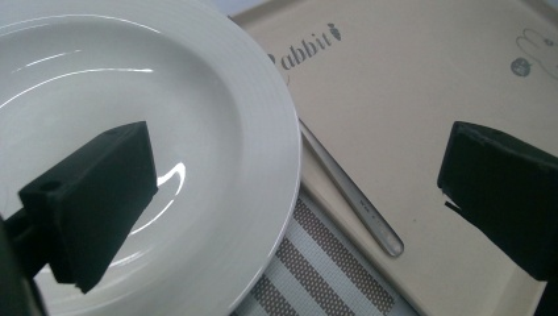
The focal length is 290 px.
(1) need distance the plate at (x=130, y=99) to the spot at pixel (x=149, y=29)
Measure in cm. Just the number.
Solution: 4.4
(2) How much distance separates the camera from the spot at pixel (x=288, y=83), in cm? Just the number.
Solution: 21.0
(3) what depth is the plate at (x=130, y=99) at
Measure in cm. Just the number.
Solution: 17.3
